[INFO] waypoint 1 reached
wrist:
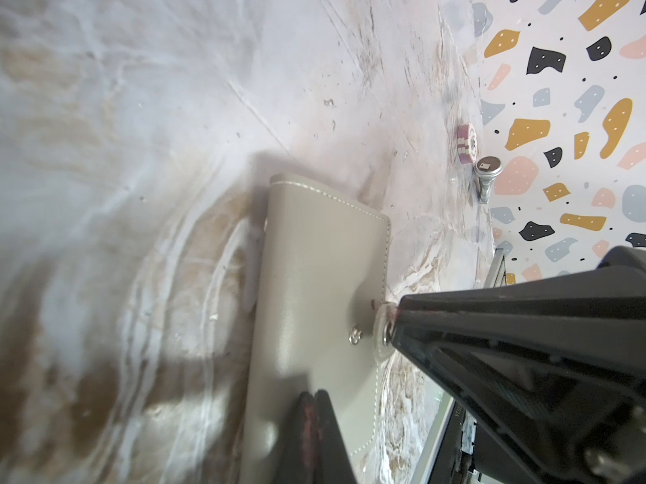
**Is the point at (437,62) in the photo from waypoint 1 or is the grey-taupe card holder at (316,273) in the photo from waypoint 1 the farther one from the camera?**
the point at (437,62) in the photo from waypoint 1

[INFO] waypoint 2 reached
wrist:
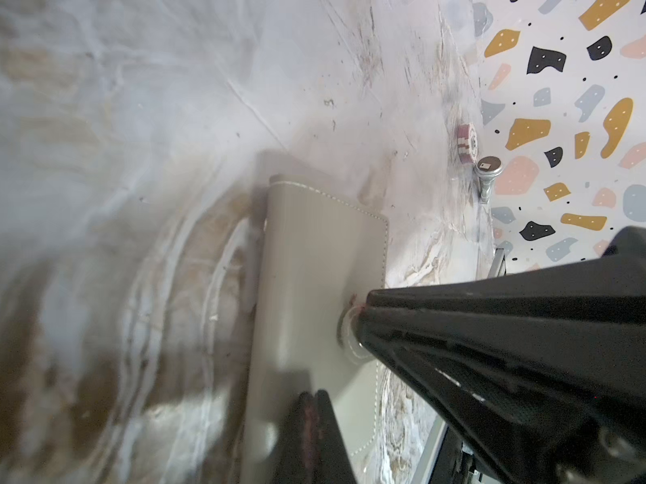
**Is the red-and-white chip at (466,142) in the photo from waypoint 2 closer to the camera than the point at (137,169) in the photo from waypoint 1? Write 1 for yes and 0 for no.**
0

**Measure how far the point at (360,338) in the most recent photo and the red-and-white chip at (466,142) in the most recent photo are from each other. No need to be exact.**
26 cm

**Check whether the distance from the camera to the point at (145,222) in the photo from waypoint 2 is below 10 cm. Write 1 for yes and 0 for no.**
1

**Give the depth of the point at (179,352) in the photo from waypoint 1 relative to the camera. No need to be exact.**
8 cm

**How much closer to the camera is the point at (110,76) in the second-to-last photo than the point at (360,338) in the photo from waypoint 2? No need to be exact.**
4 cm

